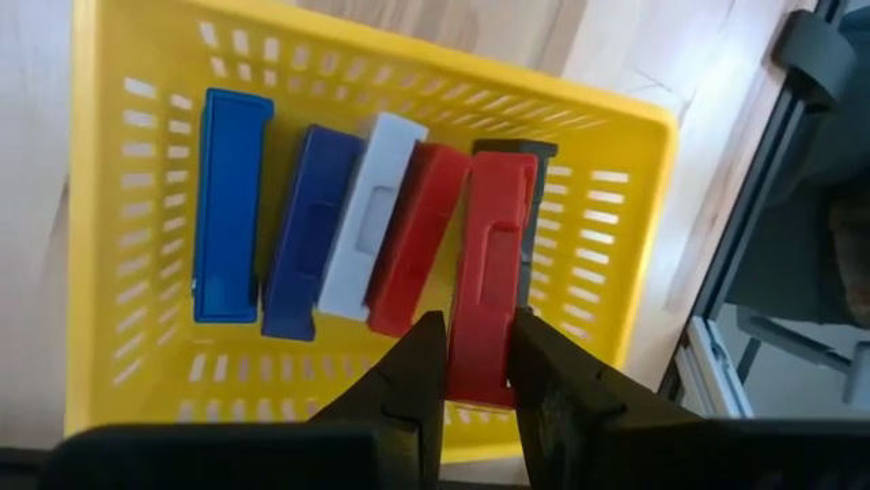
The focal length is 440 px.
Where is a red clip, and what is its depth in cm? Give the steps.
Location: (503, 174)
Endpoints: (478, 403), (502, 155)
Span in pixels = sqrt((502 - 478)^2 + (403 - 155)^2) = 249 px
Physical span: about 5.3 cm
Distance = focal length * physical span / span in pixels = 440 * 5.3 / 249 = 9.4 cm
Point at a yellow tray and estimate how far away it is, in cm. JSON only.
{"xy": [161, 368], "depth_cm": 13.3}
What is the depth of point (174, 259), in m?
0.133
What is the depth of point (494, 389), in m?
0.090
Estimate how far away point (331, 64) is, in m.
0.116
